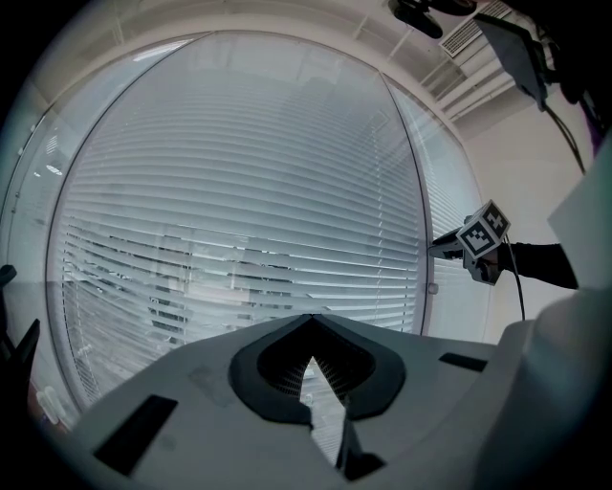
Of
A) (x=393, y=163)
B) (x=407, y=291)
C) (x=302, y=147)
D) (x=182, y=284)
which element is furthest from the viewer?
(x=393, y=163)

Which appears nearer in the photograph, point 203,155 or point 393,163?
point 203,155

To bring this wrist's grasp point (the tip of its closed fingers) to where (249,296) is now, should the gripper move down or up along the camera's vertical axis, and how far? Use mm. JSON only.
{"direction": "down", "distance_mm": 24}

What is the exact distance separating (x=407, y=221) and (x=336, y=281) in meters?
0.262

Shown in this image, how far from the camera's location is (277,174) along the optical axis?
23.8cm

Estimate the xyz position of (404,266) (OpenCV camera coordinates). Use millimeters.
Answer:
(229, 52, 308)

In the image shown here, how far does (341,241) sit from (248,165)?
0.217 metres

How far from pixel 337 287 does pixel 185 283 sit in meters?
0.244

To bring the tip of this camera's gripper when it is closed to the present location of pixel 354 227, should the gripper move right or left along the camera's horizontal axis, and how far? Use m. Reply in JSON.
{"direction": "right", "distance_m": 0.081}

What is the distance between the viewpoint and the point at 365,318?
0.258 meters

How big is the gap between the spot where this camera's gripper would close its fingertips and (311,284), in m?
0.123

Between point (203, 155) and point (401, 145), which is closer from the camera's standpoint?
point (203, 155)

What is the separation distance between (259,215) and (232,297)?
13.1 centimetres

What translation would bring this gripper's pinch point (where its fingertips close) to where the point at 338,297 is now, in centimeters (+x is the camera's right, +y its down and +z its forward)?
(4.6, 4.0, 13.5)

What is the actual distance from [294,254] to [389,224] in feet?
0.770

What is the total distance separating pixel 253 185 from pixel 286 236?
0.340ft

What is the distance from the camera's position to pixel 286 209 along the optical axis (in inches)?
9.28

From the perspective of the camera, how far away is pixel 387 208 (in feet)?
1.032

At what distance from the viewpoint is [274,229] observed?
0.740ft

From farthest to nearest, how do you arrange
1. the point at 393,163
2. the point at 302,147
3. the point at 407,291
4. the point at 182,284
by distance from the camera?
the point at 393,163
the point at 407,291
the point at 302,147
the point at 182,284

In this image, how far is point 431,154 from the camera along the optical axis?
1.591ft

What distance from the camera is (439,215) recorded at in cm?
40.8

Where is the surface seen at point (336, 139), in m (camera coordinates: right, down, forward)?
(0.065, -0.251, 0.295)

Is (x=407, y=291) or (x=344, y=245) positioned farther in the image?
(x=407, y=291)

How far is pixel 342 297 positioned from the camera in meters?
0.247

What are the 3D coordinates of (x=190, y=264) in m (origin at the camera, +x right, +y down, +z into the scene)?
(-0.175, 0.030, 0.179)

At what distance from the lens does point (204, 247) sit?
0.617ft
